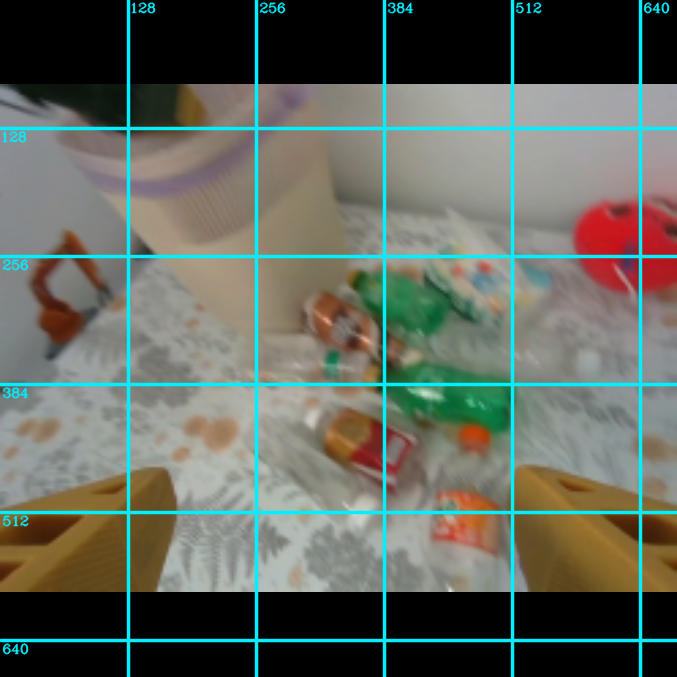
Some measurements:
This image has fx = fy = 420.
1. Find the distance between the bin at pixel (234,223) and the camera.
421 millimeters.
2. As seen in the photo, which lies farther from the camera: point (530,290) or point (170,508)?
Point (530,290) is deeper.
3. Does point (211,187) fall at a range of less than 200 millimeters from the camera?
No
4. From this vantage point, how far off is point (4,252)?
Around 650 millimeters.
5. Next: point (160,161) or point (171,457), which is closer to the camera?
That would be point (160,161).
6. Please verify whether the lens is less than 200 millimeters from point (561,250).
No
